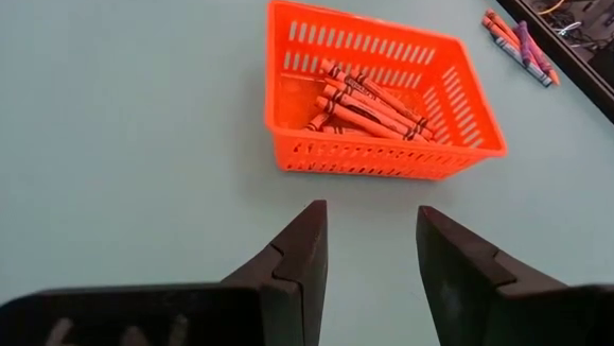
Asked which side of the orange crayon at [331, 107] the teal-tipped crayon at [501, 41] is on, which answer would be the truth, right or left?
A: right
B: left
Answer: A
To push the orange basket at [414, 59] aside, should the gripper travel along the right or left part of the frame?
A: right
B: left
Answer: A
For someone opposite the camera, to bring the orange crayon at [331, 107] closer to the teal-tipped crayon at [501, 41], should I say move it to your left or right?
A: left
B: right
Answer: A
